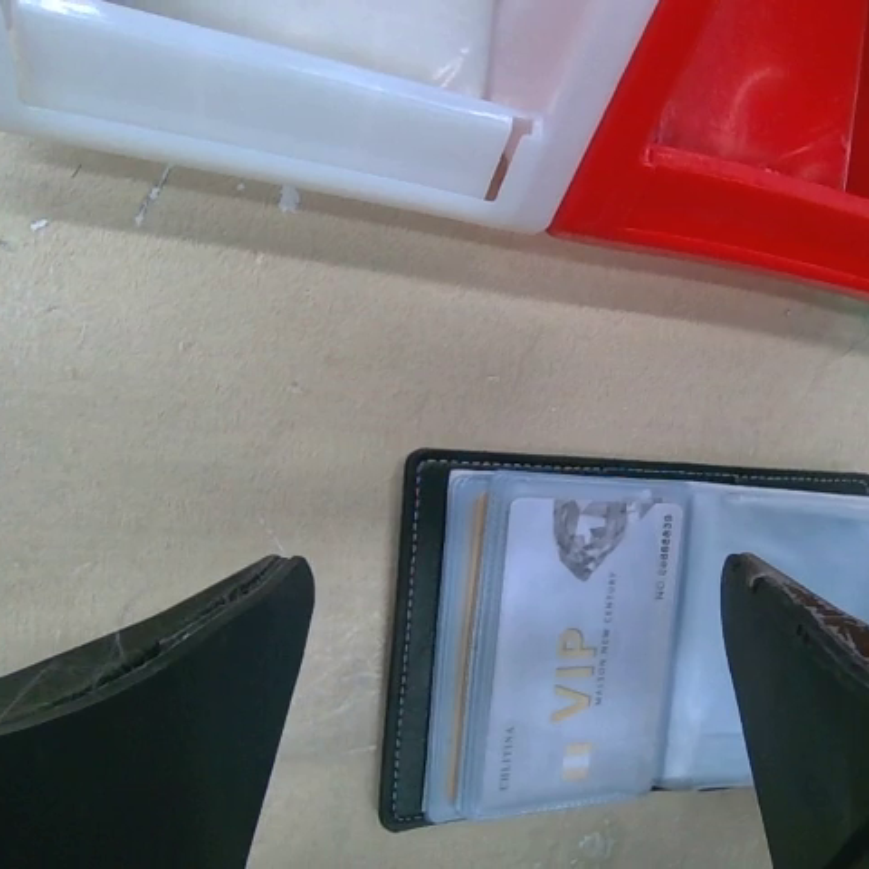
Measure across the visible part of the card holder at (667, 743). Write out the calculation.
True size: about 9.8 cm
Edge pixels: (630, 796), (649, 461)
Size in pixels = sqrt((649 - 630)^2 + (796 - 461)^2) = 336 px
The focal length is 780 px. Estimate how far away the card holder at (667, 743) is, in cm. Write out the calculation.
Distance from the camera = focal length * true size / size in pixels = 780 * 9.8 / 336 = 22.8 cm
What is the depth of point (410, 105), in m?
0.152
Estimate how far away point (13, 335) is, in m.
0.169
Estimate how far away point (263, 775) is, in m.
0.123
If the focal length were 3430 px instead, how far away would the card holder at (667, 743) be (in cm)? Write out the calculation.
Distance from the camera = focal length * true size / size in pixels = 3430 * 9.8 / 336 = 100.0 cm
